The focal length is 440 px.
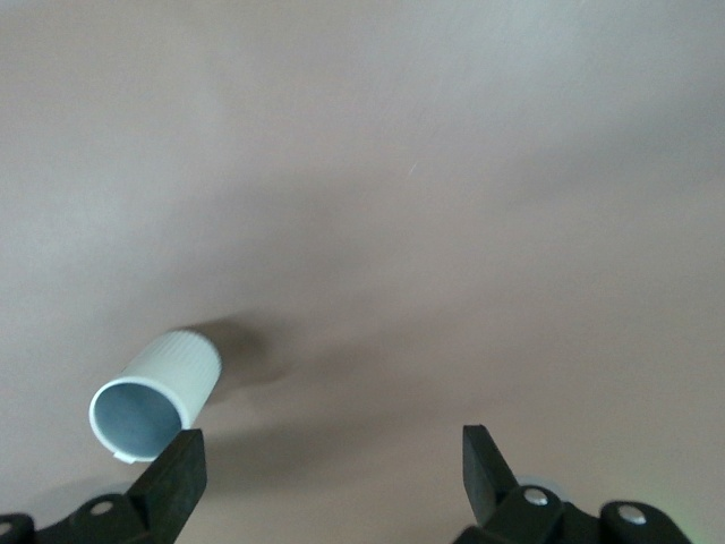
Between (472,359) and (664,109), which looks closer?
(664,109)

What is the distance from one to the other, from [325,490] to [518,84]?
18.41 inches

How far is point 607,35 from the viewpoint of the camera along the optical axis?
0.343 metres

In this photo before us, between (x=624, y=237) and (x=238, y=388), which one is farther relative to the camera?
(x=238, y=388)

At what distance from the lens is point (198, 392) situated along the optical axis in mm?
388

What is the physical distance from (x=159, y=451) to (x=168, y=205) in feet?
0.715

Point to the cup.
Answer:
(156, 397)

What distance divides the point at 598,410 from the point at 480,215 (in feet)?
0.825

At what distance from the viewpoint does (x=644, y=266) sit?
1.329 feet

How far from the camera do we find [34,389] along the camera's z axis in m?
0.471

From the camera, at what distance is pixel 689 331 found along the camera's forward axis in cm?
42.5

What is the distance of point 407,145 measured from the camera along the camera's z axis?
377 millimetres

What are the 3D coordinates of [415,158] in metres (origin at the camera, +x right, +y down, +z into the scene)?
(0.043, -0.100, 0.381)

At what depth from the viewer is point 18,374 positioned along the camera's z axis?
0.466m

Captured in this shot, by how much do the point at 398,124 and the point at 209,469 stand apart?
429 millimetres

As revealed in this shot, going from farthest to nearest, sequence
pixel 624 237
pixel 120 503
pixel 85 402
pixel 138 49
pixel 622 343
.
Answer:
pixel 85 402, pixel 622 343, pixel 624 237, pixel 138 49, pixel 120 503

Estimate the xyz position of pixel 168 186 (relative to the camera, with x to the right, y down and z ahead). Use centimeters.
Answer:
(-17.9, -7.9, 39.6)

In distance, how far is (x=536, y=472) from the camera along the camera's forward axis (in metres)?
0.489
